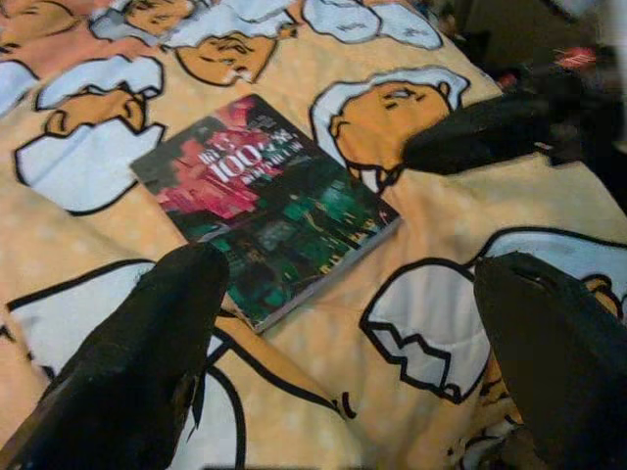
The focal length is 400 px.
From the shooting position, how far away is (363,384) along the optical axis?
29.0cm

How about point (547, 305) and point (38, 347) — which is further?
point (38, 347)

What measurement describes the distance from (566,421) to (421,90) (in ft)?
1.301

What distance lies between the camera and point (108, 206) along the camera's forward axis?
1.107 ft

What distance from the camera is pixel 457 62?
1.557 feet

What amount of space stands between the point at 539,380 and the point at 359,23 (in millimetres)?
542

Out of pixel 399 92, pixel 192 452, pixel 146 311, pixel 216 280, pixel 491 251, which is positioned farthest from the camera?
pixel 399 92

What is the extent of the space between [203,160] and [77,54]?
28.6 centimetres

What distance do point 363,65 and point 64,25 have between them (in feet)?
1.358

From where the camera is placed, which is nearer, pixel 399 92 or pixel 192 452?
pixel 192 452

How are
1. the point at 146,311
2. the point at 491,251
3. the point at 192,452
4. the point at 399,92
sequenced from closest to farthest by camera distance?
the point at 146,311, the point at 192,452, the point at 491,251, the point at 399,92

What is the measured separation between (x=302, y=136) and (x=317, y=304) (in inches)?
6.10

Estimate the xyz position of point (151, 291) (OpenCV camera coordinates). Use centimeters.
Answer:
(-3.0, 1.0, 7.4)

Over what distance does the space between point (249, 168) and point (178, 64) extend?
0.688 ft

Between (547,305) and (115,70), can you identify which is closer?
(547,305)

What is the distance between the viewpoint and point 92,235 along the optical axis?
0.287 m

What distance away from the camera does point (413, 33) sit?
1.681ft

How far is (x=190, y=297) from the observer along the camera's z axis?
7.8cm

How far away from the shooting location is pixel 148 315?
0.067 metres

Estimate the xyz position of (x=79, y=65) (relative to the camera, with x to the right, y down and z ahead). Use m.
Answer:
(-0.277, -0.200, 0.470)

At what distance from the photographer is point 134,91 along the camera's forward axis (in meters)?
0.429

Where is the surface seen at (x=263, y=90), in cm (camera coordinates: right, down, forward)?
(-5.8, -15.4, 42.6)

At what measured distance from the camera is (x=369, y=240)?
0.994ft
